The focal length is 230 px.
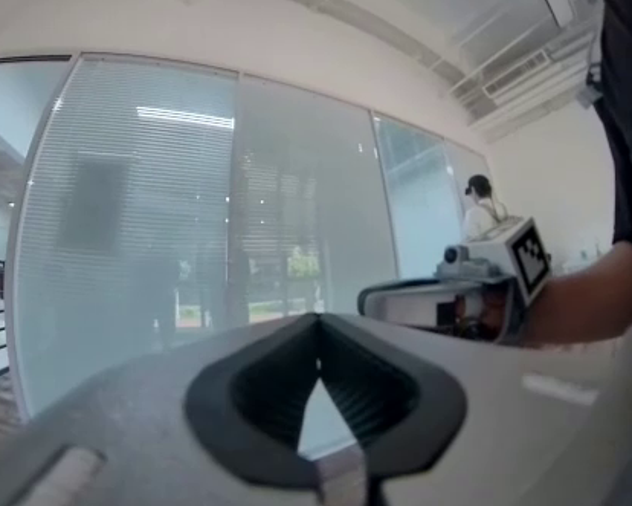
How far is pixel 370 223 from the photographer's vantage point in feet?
4.444

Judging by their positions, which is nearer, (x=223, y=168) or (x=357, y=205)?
(x=223, y=168)

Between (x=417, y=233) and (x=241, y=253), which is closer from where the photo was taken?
(x=241, y=253)

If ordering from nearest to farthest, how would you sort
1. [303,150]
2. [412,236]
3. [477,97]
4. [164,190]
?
[164,190] < [303,150] < [412,236] < [477,97]

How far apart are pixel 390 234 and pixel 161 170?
1.316 m

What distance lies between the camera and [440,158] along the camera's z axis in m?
1.761

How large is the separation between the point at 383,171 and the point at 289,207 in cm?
72.9

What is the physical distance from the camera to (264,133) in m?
1.097

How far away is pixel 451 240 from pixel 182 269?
1.821 metres

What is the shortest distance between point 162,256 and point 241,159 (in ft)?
1.933

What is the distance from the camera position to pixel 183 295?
36.40 inches

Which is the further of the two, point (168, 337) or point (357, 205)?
point (357, 205)

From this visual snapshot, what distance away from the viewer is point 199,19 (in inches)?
34.73

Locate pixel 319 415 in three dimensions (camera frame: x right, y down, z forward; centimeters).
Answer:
(2.6, 82.7, 110.4)

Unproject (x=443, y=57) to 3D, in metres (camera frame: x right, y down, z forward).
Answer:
(1.403, -1.969, 1.703)

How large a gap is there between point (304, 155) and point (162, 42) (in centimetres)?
109.6

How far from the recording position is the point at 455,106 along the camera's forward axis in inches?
82.11

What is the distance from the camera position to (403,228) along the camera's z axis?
147.3cm

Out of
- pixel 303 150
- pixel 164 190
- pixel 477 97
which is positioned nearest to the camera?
pixel 164 190

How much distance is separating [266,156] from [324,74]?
2.695 feet

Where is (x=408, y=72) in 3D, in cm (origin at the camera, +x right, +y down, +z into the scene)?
(95.2, -172.1, 174.5)

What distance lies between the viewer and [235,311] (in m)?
1.016

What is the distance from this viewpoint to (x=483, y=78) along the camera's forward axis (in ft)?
6.013
